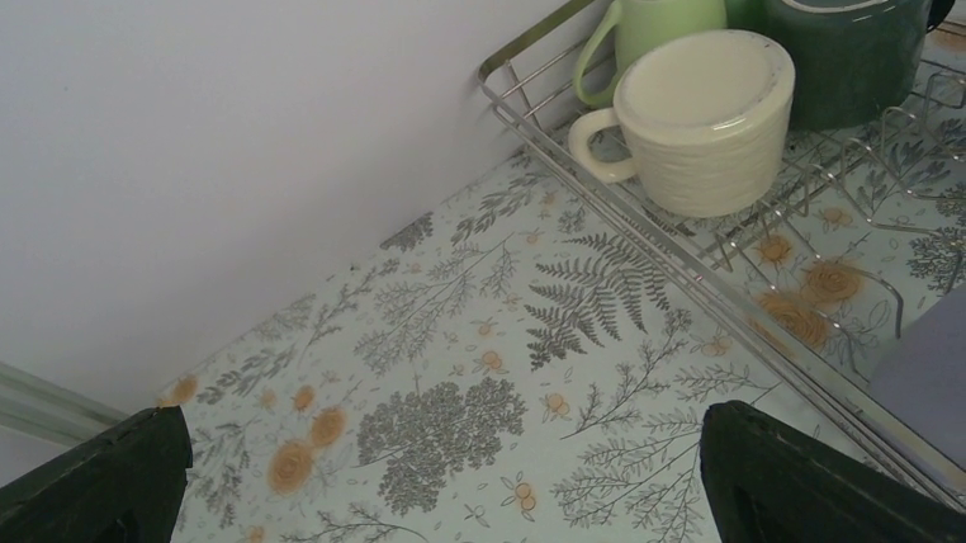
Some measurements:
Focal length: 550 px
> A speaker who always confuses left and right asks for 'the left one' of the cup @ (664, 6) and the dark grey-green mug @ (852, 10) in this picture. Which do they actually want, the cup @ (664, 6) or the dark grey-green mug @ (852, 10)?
the dark grey-green mug
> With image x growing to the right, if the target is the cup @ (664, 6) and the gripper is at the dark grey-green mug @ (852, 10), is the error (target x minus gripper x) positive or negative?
negative
